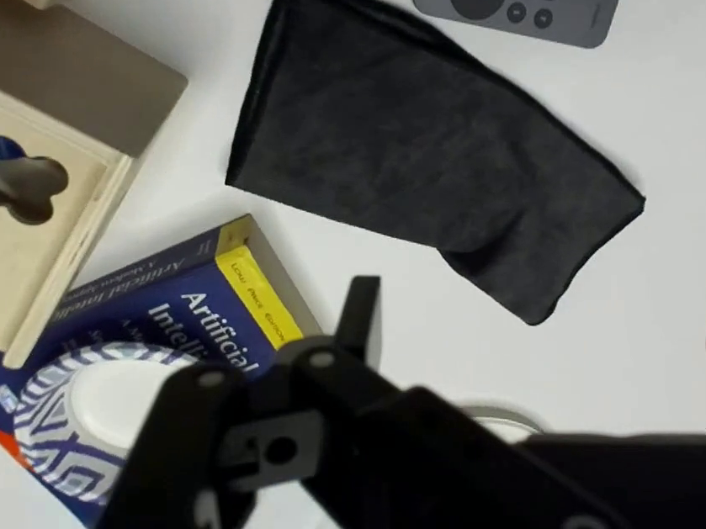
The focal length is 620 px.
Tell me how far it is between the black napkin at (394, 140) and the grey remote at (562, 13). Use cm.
14.3 centimeters
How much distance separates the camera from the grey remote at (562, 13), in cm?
41.8 centimeters
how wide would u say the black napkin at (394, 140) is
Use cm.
14.0 centimeters
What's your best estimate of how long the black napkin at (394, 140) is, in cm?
30.7 centimeters
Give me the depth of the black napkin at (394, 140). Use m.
0.436 meters
